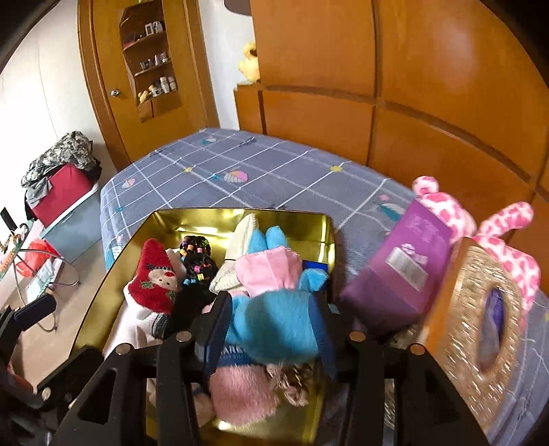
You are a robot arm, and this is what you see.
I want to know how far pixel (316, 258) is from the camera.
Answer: 27.2 centimeters.
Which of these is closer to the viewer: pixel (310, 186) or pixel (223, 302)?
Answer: Pixel (223, 302).
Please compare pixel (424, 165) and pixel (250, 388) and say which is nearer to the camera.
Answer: Pixel (250, 388).
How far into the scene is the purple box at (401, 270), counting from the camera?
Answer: 13.1 centimeters.
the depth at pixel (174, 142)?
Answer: 73.4 centimeters.
